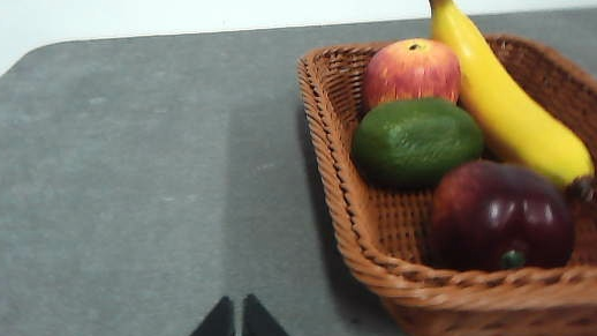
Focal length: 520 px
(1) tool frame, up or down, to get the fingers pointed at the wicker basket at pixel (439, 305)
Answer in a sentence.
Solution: In the gripper frame, the vertical direction toward the wicker basket at pixel (439, 305) is down.
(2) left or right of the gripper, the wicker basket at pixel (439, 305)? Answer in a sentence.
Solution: Aligning the TCP with the wicker basket requires a shift to the right.
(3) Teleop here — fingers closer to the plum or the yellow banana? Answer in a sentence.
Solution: Comparing the plum with the yellow banana, the fingertips are nearer to the plum.
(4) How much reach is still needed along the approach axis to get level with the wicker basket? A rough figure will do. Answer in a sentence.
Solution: The remaining forward travel before the fingers are even with the wicker basket is 7 cm.
